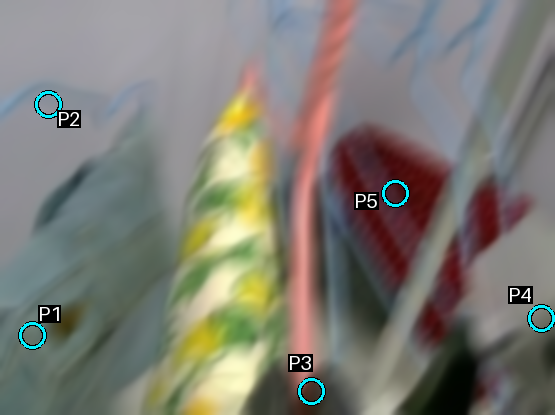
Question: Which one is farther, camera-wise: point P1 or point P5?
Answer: point P5

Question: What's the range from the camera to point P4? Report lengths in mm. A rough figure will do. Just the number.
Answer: 153

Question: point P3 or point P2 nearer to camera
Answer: point P3

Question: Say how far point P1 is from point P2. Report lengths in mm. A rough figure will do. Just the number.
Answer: 332

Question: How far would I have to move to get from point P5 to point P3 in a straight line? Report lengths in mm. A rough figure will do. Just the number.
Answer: 628

